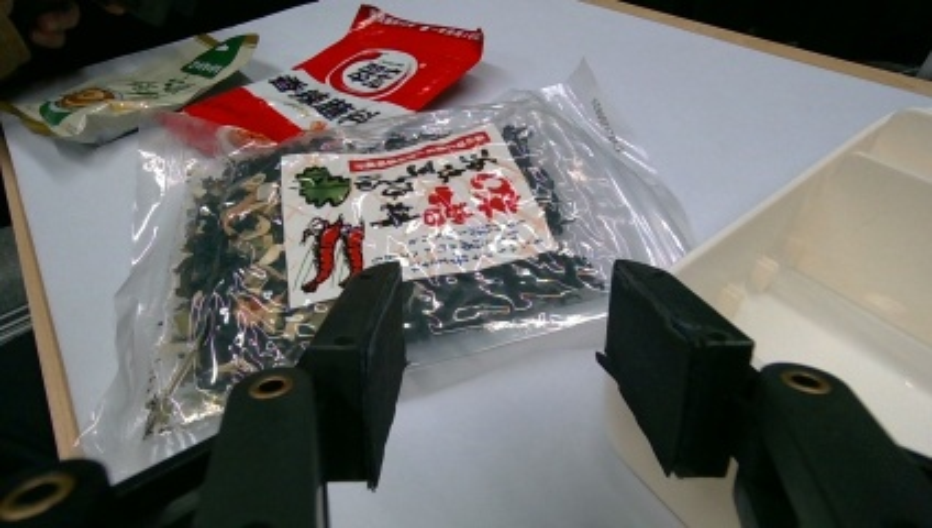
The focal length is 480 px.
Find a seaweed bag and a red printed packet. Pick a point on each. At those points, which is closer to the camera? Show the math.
Seaweed bag: pixel (484, 192), depth ≈ 23.8 cm
Red printed packet: pixel (376, 75), depth ≈ 37.6 cm
Depths: 23.8 < 37.6
Answer: seaweed bag
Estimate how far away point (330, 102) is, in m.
0.358
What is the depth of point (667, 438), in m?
0.077
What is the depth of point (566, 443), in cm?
17.4
